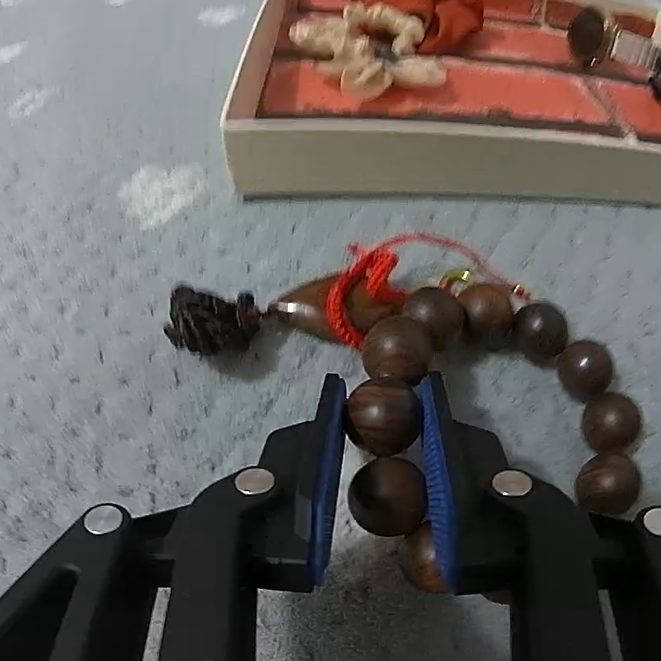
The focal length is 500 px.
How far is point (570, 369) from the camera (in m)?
0.139
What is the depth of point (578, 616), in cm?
4.6
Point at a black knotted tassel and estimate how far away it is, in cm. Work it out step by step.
Pixel: (205, 323)
Edge pixels: (208, 355), (216, 295)
Apparent size = √((216 - 208)² + (355 - 295)²) = 61 px
Physical size ≈ 1.7 cm
Distance = focal length · physical size / apparent size = 500 · 1.7 / 61 = 13.9 cm
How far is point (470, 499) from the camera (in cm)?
7.4
